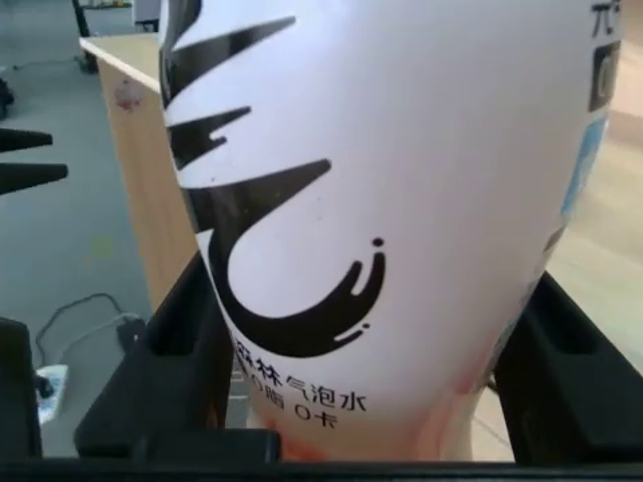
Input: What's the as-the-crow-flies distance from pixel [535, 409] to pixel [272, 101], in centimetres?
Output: 7.1
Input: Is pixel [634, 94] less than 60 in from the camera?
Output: Yep.
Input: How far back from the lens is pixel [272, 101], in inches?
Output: 2.2
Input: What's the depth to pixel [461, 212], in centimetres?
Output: 6.0
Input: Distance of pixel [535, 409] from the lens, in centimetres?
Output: 8.1
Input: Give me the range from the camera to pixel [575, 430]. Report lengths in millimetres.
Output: 67
